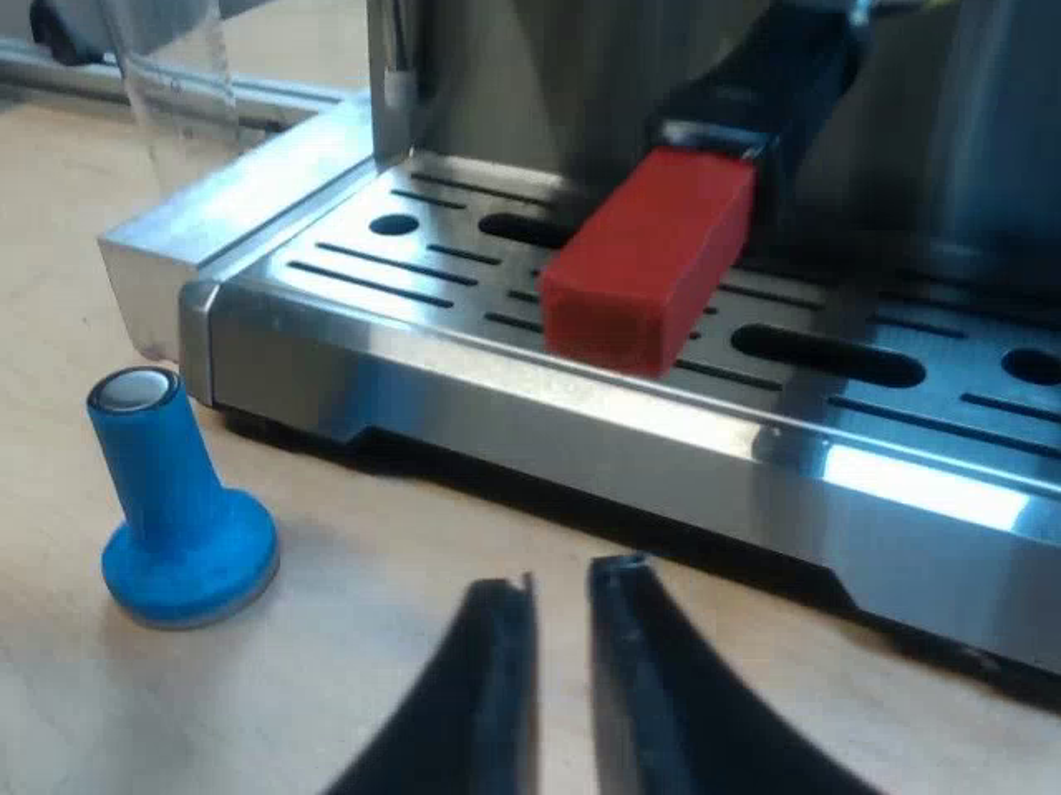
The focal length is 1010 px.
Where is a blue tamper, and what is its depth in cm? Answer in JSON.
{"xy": [193, 554], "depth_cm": 29.4}
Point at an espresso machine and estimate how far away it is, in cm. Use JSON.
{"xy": [852, 414], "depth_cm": 27.5}
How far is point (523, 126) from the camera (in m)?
0.394
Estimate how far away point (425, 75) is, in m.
0.401
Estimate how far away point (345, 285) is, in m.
0.340
